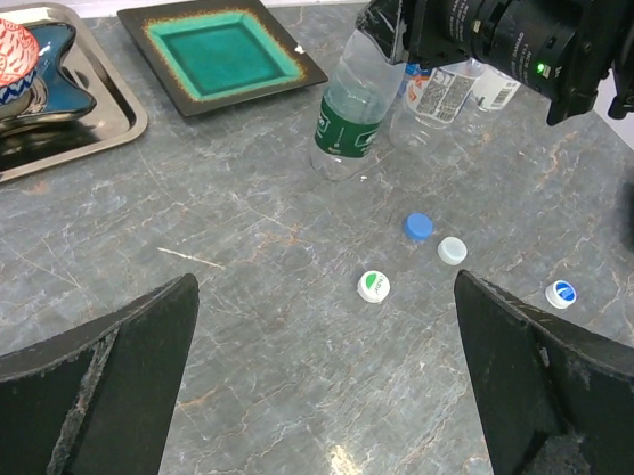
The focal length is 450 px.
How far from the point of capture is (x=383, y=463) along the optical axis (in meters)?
0.385

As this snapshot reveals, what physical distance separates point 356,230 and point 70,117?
326mm

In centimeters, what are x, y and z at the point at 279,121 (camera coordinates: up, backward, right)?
(14.9, -56.9, -4.7)

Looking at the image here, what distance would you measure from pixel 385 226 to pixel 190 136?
25.2 centimetres

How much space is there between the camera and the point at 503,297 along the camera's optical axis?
4.64 inches

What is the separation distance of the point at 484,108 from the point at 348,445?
18.14 inches

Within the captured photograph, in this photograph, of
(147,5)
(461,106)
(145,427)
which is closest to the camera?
(145,427)

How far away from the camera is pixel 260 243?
0.471 metres

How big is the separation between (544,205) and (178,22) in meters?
0.560

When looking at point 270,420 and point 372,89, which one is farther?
point 372,89

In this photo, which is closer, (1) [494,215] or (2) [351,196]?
(2) [351,196]

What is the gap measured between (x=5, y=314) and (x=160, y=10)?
0.436 m

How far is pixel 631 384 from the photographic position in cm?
6.3

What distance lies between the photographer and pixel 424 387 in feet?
1.403

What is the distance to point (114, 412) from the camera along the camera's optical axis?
0.312 ft

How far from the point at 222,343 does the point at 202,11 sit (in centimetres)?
47.4

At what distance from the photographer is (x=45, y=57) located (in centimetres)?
49.2

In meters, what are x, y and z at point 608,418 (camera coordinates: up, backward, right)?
(-0.028, -0.068, 0.045)

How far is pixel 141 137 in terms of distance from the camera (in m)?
0.509

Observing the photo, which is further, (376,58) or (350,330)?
(350,330)

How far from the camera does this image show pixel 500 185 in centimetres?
60.0

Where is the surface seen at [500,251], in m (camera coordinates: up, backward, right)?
(-0.017, -0.537, 0.224)

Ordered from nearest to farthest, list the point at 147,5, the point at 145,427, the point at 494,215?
the point at 145,427
the point at 494,215
the point at 147,5
